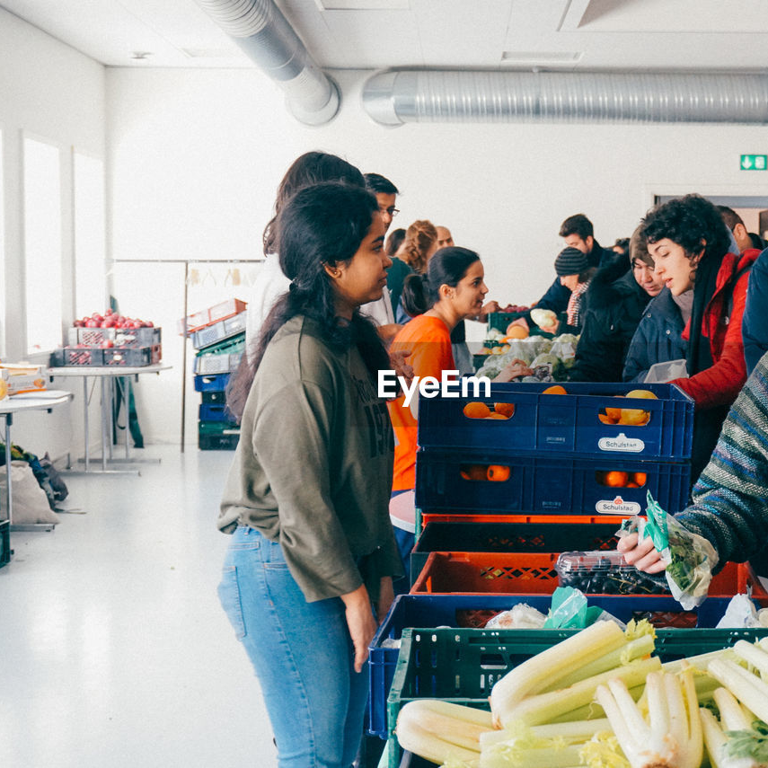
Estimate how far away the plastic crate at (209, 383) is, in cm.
841.4
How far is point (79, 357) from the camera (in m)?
7.277
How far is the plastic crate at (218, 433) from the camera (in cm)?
848.4
